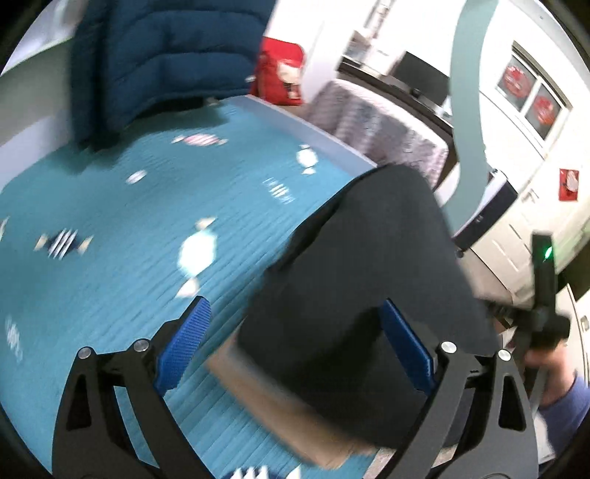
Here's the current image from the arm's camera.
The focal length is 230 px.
point x=239, y=161 or point x=180, y=113 in front = point x=239, y=161
point x=457, y=131 distance to camera (millimetres) = 481
point x=226, y=144 camera distance (millimetres) = 624
